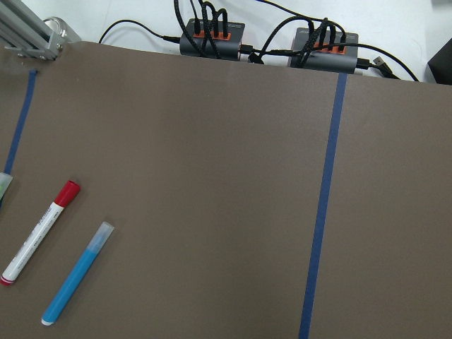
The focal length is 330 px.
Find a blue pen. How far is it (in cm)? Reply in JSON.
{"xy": [80, 268], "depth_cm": 38.1}
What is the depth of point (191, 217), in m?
0.39
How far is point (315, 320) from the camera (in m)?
0.35
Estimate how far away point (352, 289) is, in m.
0.35
